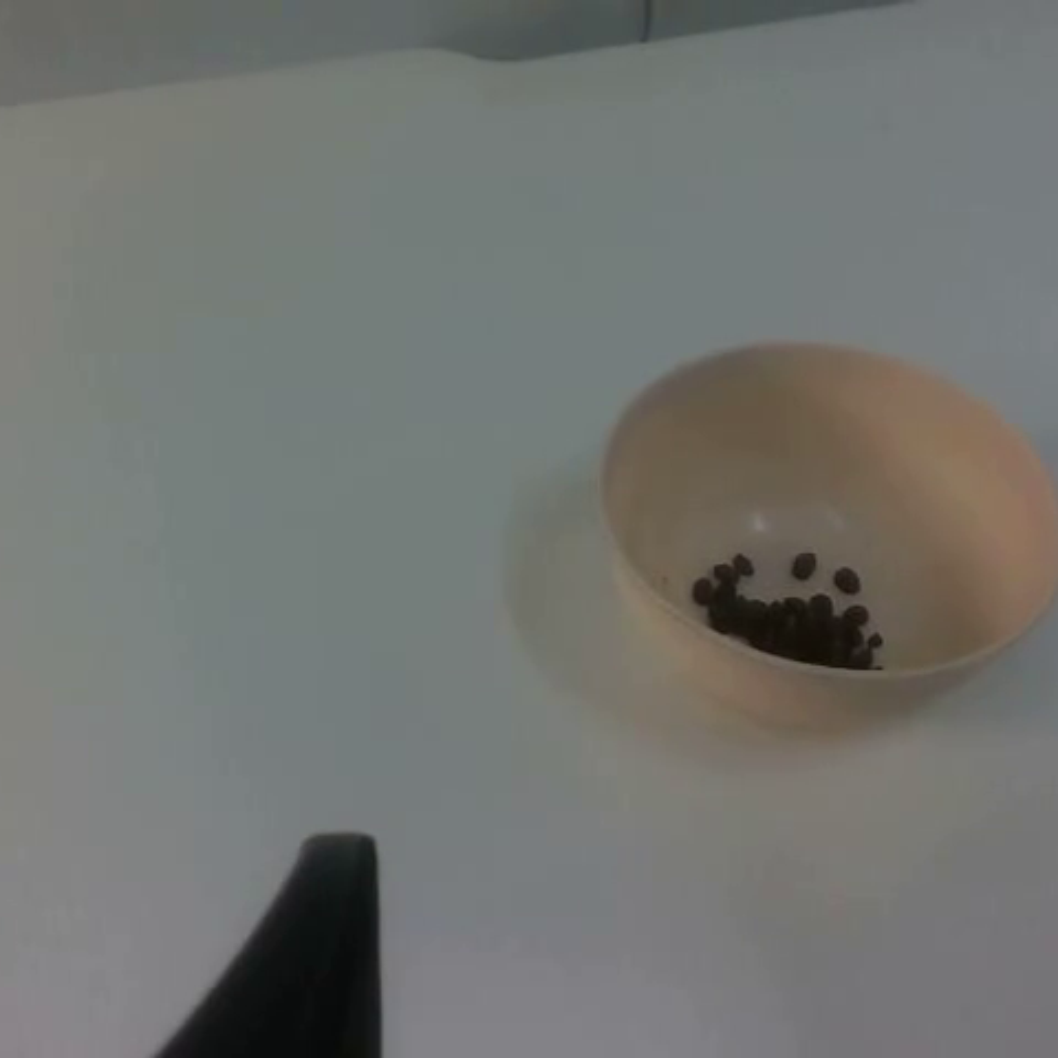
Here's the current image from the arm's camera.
| lens-to-bowl near (x=770, y=452) distance (cm) | 50.3 |
| the bowl near (x=770, y=452)_width (cm) | 14.6 |
